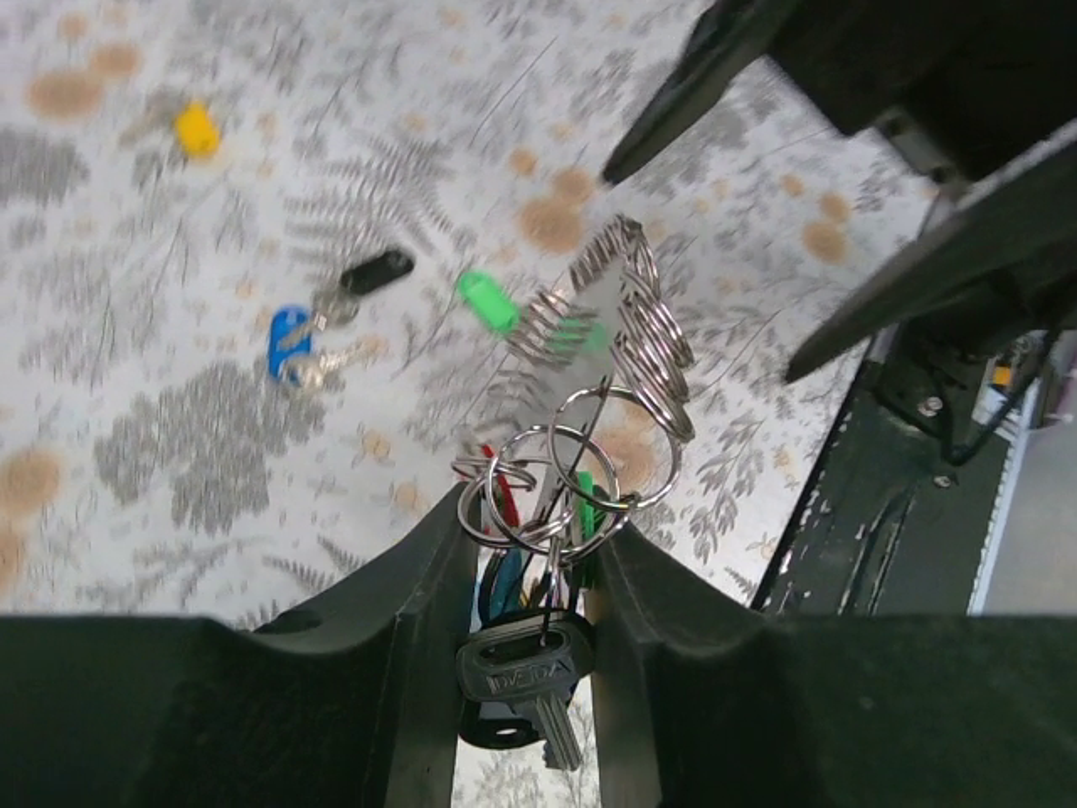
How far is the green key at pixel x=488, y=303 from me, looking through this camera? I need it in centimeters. Estimated at 40.8 cm.
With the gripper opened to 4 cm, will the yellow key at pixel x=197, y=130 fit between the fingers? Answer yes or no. Yes.
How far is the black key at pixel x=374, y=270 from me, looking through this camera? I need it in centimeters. Roughly 39.8 cm.
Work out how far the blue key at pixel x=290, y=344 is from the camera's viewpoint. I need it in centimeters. Close to 36.7 cm.
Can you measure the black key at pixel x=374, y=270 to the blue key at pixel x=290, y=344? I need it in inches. That's roughly 2.7 in.
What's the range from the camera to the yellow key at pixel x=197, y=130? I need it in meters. It's 0.404 m away.
